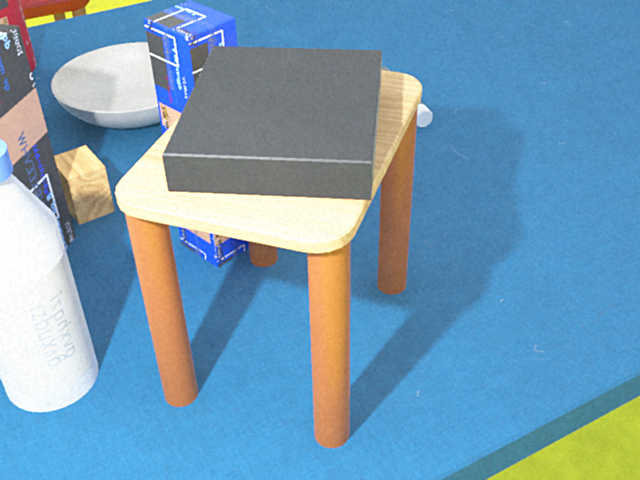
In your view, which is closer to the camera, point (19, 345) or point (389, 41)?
point (19, 345)

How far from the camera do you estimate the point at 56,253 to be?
438 millimetres

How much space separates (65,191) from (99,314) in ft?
0.42

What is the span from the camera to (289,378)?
50.3 cm

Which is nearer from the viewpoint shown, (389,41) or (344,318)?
(344,318)

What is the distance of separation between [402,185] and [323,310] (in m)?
0.14

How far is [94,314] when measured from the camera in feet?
1.81

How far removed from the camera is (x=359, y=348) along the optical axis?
1.714ft

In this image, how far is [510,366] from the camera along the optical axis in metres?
0.51

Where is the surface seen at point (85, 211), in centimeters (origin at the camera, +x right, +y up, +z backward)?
(-18.6, 2.3, -63.0)

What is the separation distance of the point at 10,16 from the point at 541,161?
1.736 ft

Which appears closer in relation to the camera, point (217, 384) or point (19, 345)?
point (19, 345)

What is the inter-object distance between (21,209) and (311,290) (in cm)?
16.0

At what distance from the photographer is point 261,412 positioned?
483mm

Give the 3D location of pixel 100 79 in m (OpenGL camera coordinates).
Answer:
(-0.221, 0.161, -0.798)

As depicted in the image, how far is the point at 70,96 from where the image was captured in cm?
76.3

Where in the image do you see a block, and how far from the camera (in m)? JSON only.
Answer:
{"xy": [84, 184], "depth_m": 0.617}

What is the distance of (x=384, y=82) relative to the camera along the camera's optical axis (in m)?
0.47
